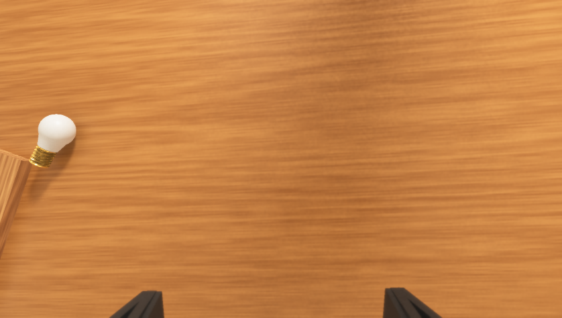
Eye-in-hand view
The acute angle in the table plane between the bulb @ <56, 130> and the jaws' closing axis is 60°.
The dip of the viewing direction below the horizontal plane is 82°.
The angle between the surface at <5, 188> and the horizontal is 0°.
